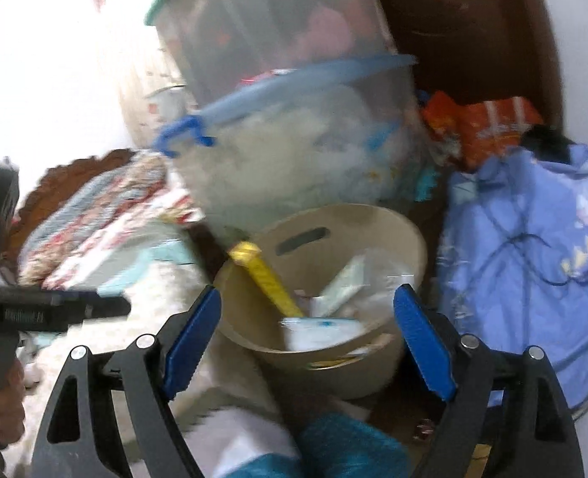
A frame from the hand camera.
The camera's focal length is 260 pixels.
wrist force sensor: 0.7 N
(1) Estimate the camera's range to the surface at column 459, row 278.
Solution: 333 mm
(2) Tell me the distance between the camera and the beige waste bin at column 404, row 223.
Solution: 245 mm
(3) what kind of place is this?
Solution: It looks like a cluttered room in a home, with storage containers and fabrics around.
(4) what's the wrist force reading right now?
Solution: The wrist force sensor reads 0.7 N.
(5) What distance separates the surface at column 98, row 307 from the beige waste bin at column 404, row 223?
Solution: 274 mm
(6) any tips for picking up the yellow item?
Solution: grip it gently by its upper end and lift straight up
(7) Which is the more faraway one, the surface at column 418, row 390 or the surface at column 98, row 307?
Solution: the surface at column 418, row 390
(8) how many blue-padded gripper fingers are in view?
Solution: two
